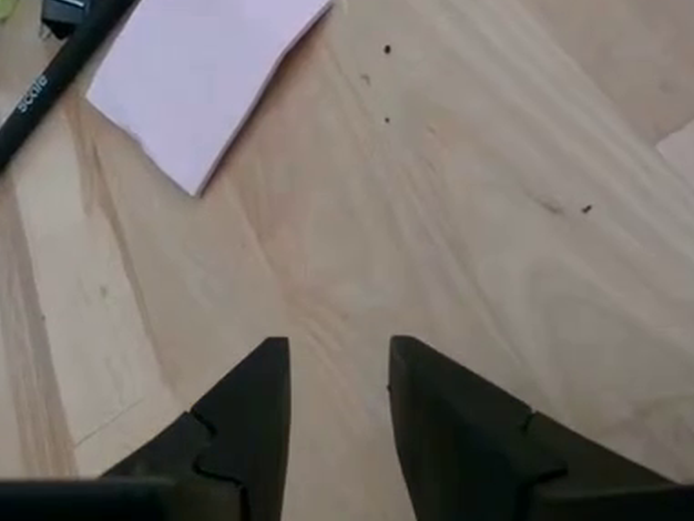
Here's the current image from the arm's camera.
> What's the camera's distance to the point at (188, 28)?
20.1 cm
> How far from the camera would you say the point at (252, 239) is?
17.4 cm
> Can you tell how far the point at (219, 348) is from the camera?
17.0 cm
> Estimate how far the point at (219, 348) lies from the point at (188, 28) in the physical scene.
11.3 cm
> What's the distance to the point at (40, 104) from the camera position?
23.1 cm
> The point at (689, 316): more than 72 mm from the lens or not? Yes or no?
yes
